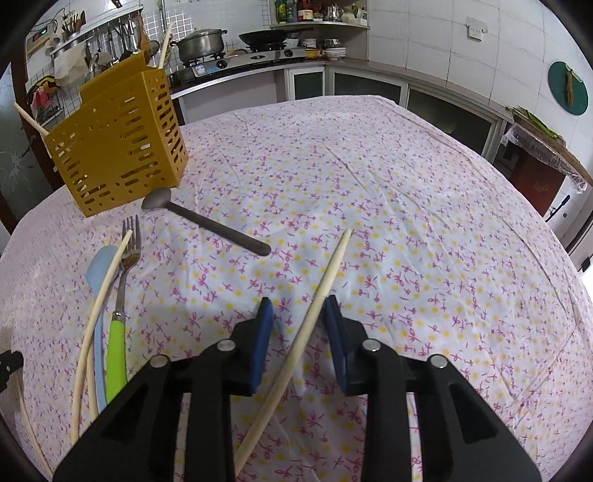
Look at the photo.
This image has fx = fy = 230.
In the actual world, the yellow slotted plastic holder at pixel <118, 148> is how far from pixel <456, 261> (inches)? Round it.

12

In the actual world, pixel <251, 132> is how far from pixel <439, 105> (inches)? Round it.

43

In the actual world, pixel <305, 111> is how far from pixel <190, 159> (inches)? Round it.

8

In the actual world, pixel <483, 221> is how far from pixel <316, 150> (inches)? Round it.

7

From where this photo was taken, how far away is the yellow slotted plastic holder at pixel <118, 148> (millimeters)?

163

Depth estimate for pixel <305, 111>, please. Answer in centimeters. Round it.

33

